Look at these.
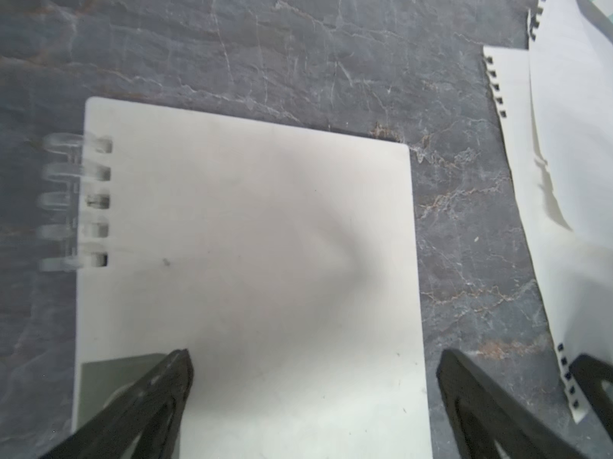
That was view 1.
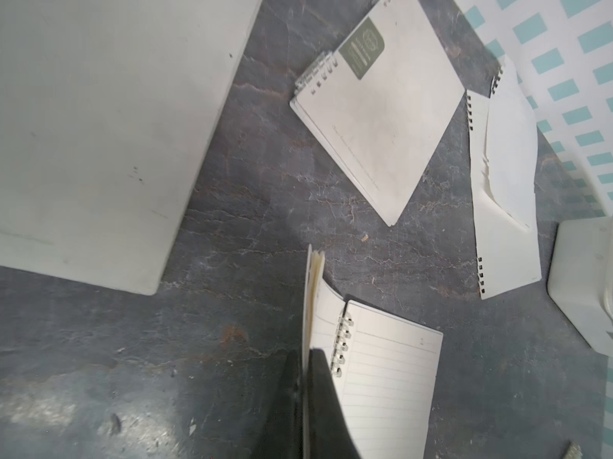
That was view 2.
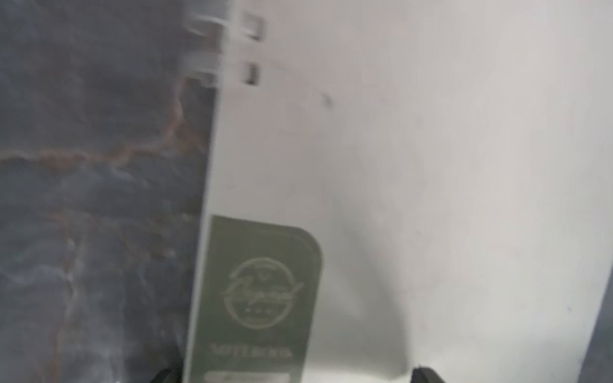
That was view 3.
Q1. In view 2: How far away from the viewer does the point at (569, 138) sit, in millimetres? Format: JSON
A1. {"value_mm": 476}

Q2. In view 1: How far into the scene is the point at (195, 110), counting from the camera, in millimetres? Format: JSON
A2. {"value_mm": 111}

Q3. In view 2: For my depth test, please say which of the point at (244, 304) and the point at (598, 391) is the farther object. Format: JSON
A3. {"value": "point at (598, 391)"}

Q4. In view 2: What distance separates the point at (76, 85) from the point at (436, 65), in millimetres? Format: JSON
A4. {"value_mm": 348}

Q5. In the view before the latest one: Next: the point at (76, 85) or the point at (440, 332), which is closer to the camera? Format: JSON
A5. {"value": "point at (76, 85)"}

